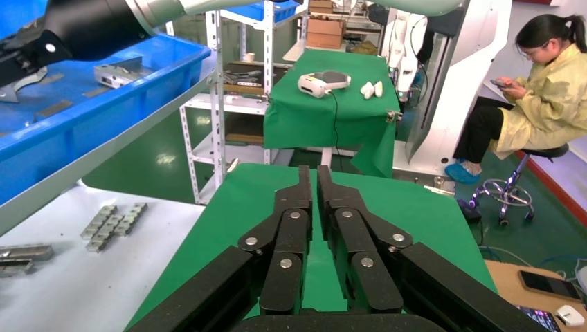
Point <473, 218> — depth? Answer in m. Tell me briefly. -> In camera coordinates, point <473, 218> has a depth of 1.84 metres.
